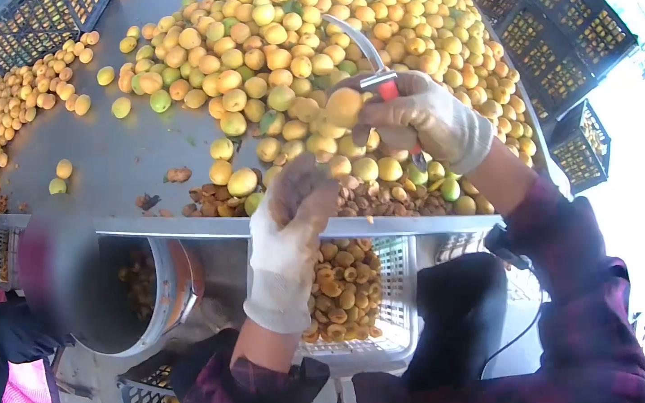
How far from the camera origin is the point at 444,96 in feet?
0.734

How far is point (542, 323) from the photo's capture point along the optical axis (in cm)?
21.1

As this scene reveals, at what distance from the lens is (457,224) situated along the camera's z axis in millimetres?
422

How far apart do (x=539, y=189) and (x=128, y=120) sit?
66.3 centimetres

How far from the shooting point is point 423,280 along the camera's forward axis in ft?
1.878

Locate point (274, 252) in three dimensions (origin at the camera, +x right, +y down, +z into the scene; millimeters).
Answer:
(-39, 41, 219)

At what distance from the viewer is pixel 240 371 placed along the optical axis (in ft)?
0.681

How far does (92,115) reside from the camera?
431 mm

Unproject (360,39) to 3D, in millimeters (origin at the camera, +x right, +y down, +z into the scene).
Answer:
(34, -144, 213)

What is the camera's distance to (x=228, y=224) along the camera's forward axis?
353 millimetres

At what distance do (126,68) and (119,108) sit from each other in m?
0.106

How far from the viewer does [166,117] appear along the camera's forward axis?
450 mm

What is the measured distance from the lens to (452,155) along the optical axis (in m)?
0.251

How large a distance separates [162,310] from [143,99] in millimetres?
421

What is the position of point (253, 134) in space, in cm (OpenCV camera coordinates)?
(-11.9, -11.6, 45.6)

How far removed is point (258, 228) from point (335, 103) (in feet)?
0.448

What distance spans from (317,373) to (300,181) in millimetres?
204
